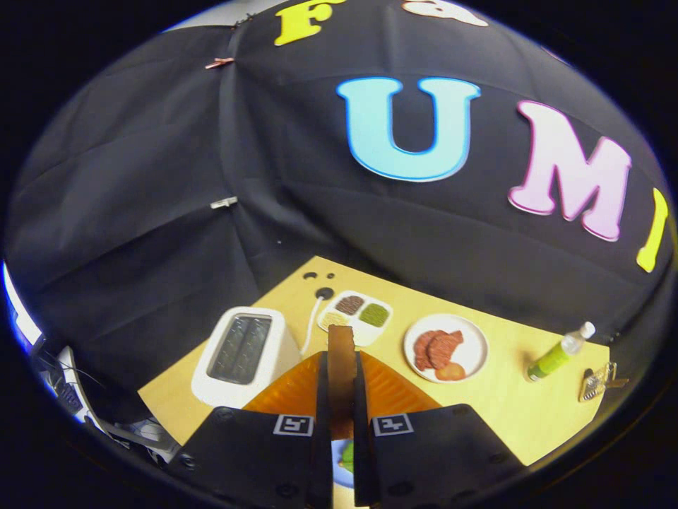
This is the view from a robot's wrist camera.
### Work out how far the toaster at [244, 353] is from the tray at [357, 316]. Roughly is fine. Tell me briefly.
About 319 mm apart.

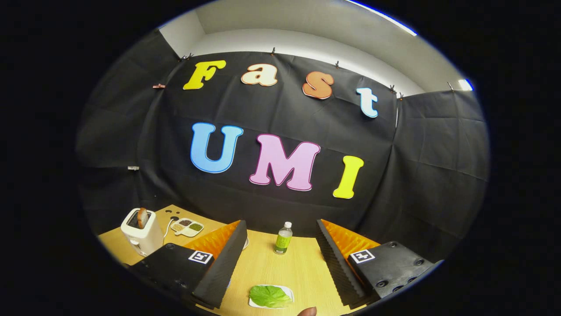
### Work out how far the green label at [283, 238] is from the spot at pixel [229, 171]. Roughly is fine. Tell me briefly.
About 513 mm apart.

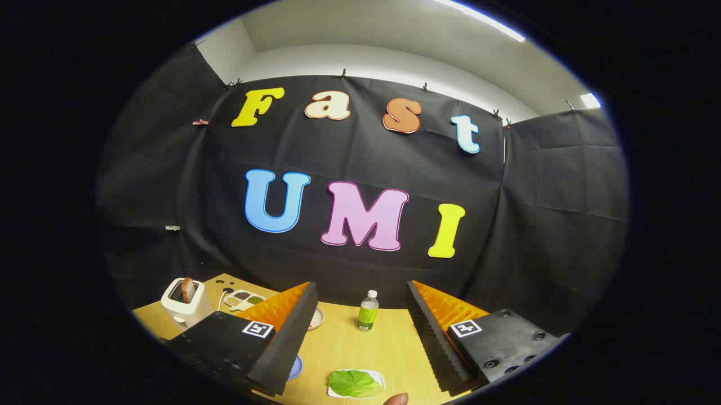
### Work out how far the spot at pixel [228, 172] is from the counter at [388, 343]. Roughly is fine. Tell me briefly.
About 1176 mm apart.

